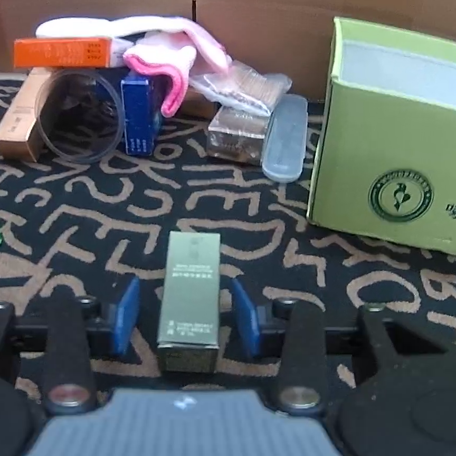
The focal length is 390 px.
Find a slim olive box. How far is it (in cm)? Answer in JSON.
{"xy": [189, 298], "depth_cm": 13.0}
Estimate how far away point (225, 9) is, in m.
0.349
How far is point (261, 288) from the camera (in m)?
0.179
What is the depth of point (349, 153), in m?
0.179
